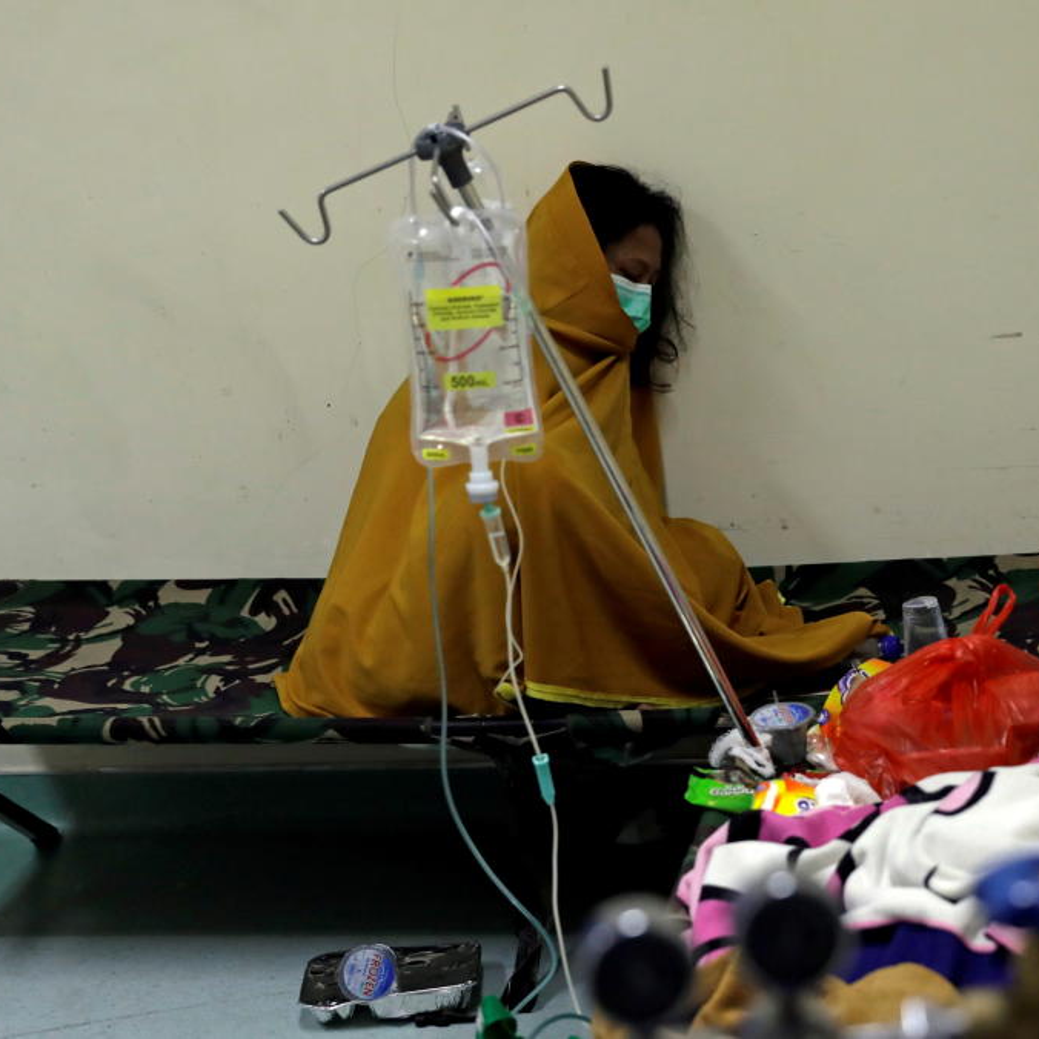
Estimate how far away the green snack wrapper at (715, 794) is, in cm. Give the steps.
Opposite edges: (686, 784), (754, 803)
True size: about 9.4 cm
Size in the image = sqrt((754 - 686)^2 + (803 - 784)^2) = 71 px
Focal length: about 1460 px
Distance = focal length * true size / size in the image = 1460 * 9.4 / 71 = 193.3 cm
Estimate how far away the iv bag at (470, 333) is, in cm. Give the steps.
Opposite edges: (488, 200), (511, 460)
True size: about 31.0 cm
Size in the image = sqrt((511 - 488)^2 + (460 - 200)^2) = 261 px
Distance = focal length * true size / size in the image = 1460 * 31.0 / 261 = 173.4 cm
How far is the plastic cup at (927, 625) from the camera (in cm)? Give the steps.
Opposite edges: (921, 595), (921, 649)
True size: about 8.7 cm
Size in the image = 649 - 595 = 54 px
Distance = focal length * true size / size in the image = 1460 * 8.7 / 54 = 235.2 cm
